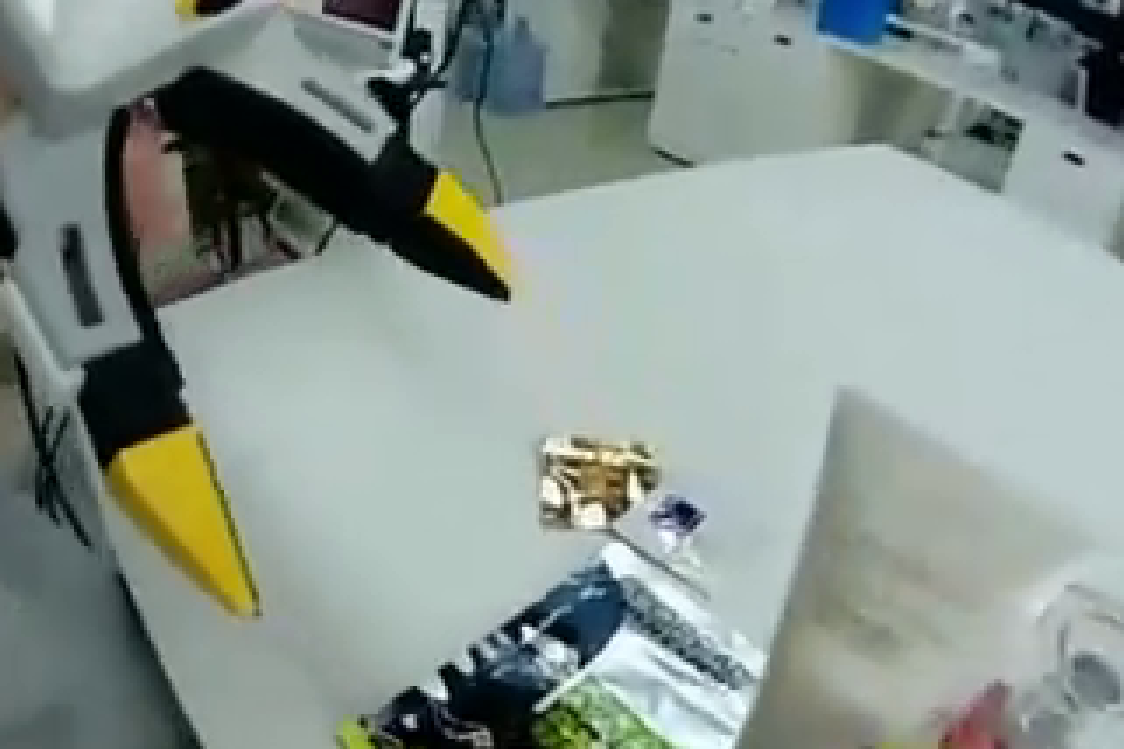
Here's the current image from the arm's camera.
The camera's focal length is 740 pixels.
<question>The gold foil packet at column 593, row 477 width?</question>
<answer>It measures about 6.1 centimetres.</answer>
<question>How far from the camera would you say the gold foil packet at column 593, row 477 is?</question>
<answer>Approximately 38.8 centimetres.</answer>
